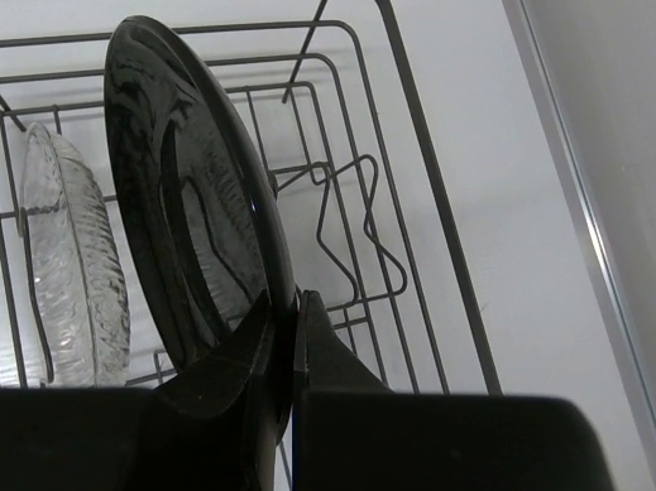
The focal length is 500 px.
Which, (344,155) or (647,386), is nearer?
(344,155)

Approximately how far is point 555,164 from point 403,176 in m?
0.167

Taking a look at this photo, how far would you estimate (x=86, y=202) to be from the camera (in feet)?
0.635

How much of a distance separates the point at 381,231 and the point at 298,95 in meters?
0.118

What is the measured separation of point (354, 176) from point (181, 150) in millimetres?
210

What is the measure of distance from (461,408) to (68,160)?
0.208 metres

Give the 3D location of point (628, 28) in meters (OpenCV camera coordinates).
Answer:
(0.259, -0.187, 0.430)

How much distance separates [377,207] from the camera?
0.372 meters

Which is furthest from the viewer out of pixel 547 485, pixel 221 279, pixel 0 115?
pixel 0 115

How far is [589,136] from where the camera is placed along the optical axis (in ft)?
1.581

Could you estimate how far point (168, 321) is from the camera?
223mm

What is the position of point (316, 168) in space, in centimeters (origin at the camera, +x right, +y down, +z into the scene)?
(-0.8, -5.6, 36.0)

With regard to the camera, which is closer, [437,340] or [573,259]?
[437,340]

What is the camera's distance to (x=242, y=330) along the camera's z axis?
107mm

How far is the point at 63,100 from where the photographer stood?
315mm

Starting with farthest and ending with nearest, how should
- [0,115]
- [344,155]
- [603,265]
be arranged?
[603,265], [344,155], [0,115]

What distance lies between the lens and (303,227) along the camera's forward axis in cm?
35.0

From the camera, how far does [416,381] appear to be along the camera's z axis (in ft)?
1.168

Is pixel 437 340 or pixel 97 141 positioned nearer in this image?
pixel 97 141

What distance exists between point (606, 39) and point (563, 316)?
255mm

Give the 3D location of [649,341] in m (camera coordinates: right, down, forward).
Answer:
(0.291, 0.087, 0.457)

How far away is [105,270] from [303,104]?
0.225 m

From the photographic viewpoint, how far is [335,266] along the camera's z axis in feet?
1.156
